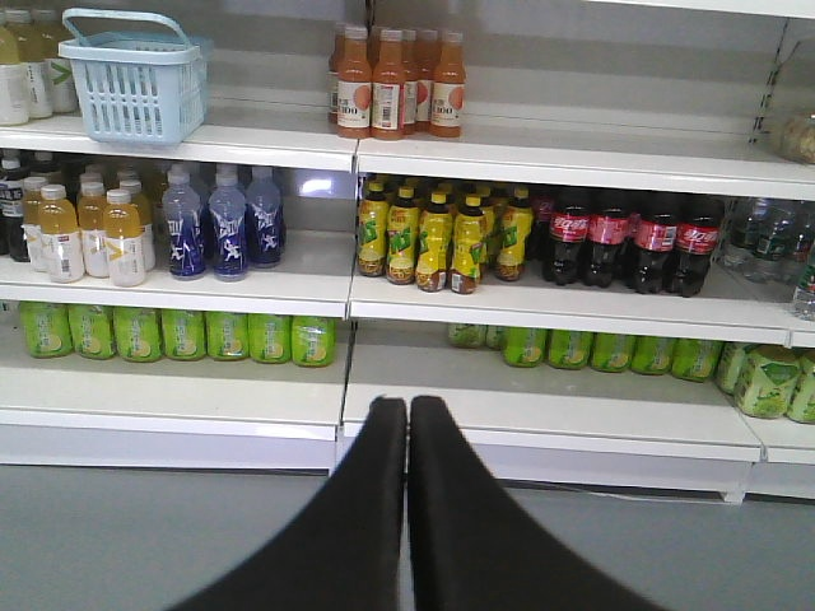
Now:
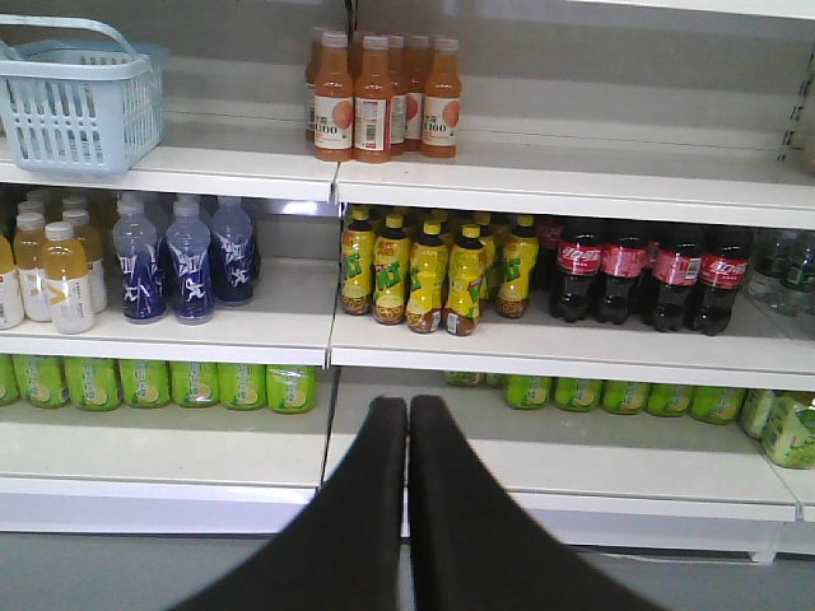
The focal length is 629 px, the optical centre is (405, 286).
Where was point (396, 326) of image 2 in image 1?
[407, 286]
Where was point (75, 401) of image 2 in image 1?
[123, 353]
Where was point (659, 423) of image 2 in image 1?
[642, 380]
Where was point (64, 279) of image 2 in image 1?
[121, 238]
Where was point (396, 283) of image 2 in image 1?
[407, 246]
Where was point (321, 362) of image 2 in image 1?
[341, 313]
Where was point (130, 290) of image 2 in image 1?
[176, 250]
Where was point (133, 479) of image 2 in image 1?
[176, 416]
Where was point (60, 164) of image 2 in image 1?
[126, 136]
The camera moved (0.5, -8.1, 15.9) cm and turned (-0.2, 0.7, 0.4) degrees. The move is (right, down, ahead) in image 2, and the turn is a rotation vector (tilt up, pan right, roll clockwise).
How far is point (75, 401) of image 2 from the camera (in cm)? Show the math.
In image 1: (123, 353)
Lens distortion: small
With the camera's turn undone = (123, 353) rotated by (0.2, -0.7, -0.4) degrees = (114, 353)
Parallax in y = 353 − 401 = -48 px
Pixels from centre = 353 − 286 = 67 px
Depth = (focal length × move down − pixels from centre × move ahead) ÷ parallax = (629 × (-8.1) − 67 × 15.9) ÷ (-48) = (-5094.9 − 1065.3) ÷ (-48) = -6160.2 ÷ (-48) = 128.3 cm
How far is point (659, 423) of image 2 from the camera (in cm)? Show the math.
In image 1: (642, 380)
Lens distortion: small
With the camera's turn undone = (642, 380) rotated by (0.2, -0.7, -0.4) degrees = (634, 376)
Parallax in y = 376 − 423 = -47 px
Pixels from centre = 376 − 286 = 90 px
Depth = (focal length × move down − pixels from centre × move ahead) ÷ parallax = (629 × (-8.1) − 90 × 15.9) ÷ (-47) = (-5094.9 − 1431) ÷ (-47) = -6525.9 ÷ (-47) = 138.8 cm
